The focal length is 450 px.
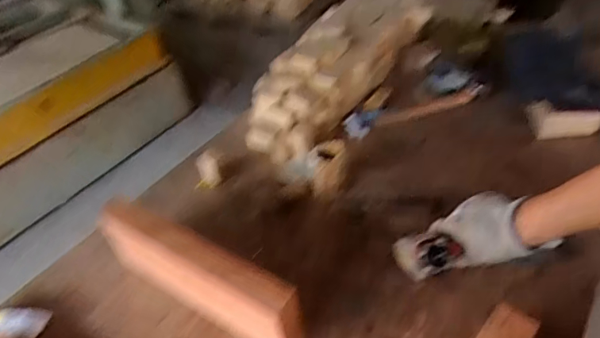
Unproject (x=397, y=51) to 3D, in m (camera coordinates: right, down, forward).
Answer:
(0.227, -0.275, 1.055)

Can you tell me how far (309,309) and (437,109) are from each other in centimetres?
54.7

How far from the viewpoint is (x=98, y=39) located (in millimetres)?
1592

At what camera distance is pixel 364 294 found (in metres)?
0.70

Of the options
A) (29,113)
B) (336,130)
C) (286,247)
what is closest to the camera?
(286,247)

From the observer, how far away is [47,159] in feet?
6.09

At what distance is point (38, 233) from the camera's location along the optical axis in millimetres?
2004

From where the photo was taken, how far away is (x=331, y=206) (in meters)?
0.84

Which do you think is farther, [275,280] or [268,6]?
[268,6]

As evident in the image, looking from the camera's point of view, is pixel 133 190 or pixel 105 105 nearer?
pixel 105 105

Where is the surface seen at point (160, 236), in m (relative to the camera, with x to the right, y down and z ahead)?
(-0.214, 0.103, 0.695)

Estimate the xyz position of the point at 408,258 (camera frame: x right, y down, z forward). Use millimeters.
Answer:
(150, 123, 626)

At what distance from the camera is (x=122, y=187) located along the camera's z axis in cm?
206.2

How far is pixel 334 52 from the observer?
101.9 cm

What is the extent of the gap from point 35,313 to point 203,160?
38.3cm

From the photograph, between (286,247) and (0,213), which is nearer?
(286,247)

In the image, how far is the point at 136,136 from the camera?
1.93 m

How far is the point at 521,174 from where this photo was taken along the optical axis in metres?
0.91

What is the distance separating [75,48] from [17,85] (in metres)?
0.31

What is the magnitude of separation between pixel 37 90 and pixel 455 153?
1528 mm

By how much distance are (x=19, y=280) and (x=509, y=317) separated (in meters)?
2.12

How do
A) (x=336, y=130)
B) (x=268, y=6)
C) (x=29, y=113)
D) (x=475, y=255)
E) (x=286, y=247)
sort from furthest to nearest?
(x=268, y=6) > (x=29, y=113) > (x=336, y=130) > (x=286, y=247) > (x=475, y=255)

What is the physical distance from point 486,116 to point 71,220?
1.82 m
